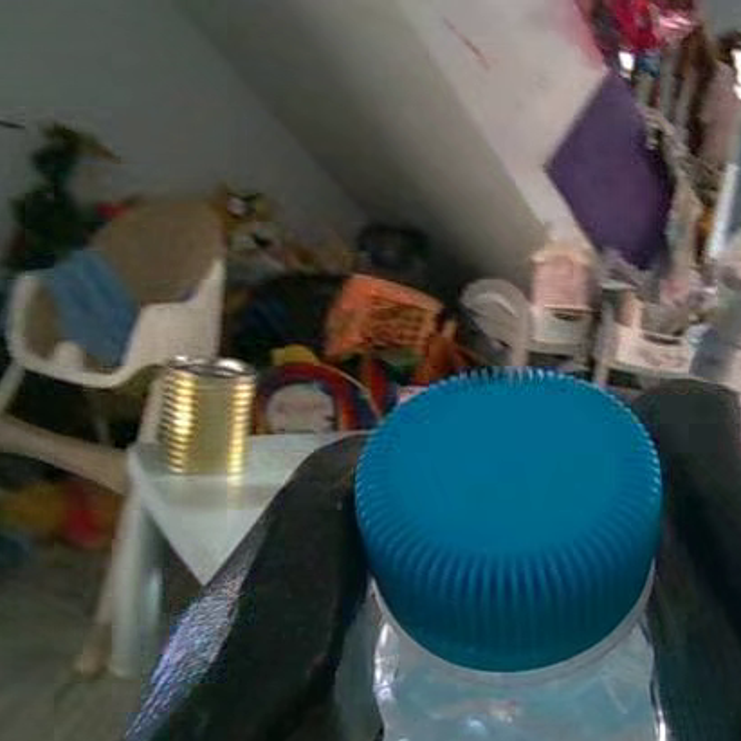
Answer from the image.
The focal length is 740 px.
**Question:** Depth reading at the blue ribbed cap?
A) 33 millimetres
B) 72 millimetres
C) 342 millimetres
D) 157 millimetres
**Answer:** B) 72 millimetres

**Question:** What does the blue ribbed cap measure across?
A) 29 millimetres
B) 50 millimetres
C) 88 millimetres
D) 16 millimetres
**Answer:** A) 29 millimetres

